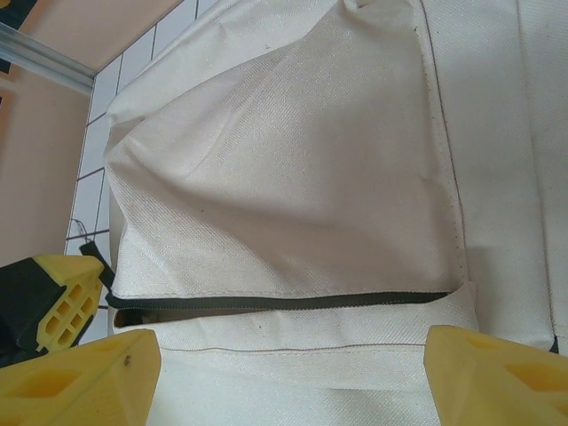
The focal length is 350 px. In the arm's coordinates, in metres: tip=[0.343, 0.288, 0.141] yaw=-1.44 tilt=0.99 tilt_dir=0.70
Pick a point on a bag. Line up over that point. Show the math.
Bag: at (303, 191)
Where the gripper would land: (398, 339)
Offset right in the picture ≈ -0.034 m
Offset up in the picture ≈ 0.071 m
Picture right, in the arm's axes = (cos(yaw), sin(yaw)) = (cos(-1.44), sin(-1.44)) = (0.130, -0.991)
Picture up, in the arm's axes = (-sin(yaw), cos(yaw)) = (0.991, 0.130)
Move = offset right * picture right + offset up * picture up = -0.034 * (0.130, -0.991) + 0.071 * (0.991, 0.130) = (0.066, 0.043) m
Target = tip + move = (0.343, 0.288) + (0.066, 0.043) = (0.409, 0.331) m
Length of the move = sqrt(0.066^2 + 0.043^2) = 0.079 m
Lined up before the move (within 0.02 m)? 0.079 >= 0.02, so no
